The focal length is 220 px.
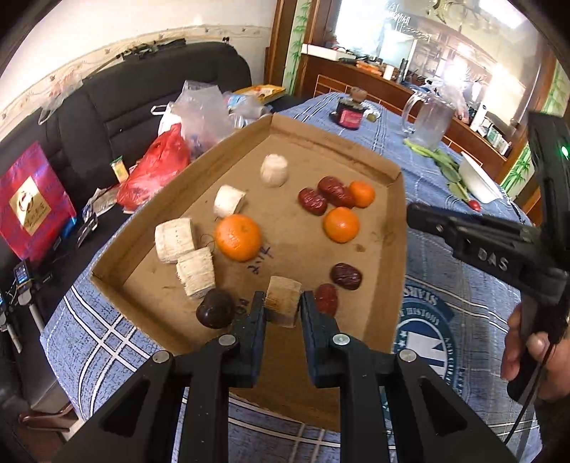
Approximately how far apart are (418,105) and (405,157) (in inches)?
26.04

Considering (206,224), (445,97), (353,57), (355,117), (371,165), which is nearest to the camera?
(206,224)

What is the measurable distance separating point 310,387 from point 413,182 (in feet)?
1.094

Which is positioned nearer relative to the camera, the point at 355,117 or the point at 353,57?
the point at 355,117

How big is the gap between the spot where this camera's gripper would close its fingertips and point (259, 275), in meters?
0.044

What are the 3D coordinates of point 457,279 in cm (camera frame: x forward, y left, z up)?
(20.8, -21.7, -5.0)

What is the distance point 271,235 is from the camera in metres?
0.194

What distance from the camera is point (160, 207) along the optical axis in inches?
6.36

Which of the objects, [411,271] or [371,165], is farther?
[371,165]

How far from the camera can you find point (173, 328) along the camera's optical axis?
132 millimetres

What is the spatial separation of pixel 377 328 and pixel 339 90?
1.172 meters

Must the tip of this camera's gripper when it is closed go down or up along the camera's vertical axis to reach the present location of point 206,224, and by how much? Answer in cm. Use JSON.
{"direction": "up", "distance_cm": 4.8}

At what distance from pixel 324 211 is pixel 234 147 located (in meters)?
0.128

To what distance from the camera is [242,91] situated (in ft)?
3.159

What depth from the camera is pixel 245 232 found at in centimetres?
15.6

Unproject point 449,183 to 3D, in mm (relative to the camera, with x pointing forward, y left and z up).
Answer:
(350, -345, 117)

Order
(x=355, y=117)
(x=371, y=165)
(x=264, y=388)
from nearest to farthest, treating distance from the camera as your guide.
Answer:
(x=264, y=388), (x=371, y=165), (x=355, y=117)

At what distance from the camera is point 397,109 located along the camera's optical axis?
0.788 m

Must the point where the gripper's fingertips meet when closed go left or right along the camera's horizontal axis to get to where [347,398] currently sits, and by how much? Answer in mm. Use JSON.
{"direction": "right", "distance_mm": 18}

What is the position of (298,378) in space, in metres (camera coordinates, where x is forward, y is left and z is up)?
(0.130, -0.010, -0.096)

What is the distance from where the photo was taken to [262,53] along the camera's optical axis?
1095 mm

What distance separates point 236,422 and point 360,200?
23.7cm

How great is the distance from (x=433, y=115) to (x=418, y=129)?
5.4cm

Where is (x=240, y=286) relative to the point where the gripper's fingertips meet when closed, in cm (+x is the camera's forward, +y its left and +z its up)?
(3.0, 3.3, -0.1)

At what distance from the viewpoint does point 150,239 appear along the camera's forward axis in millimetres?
160

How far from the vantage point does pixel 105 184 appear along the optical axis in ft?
2.035

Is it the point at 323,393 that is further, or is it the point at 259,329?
the point at 323,393
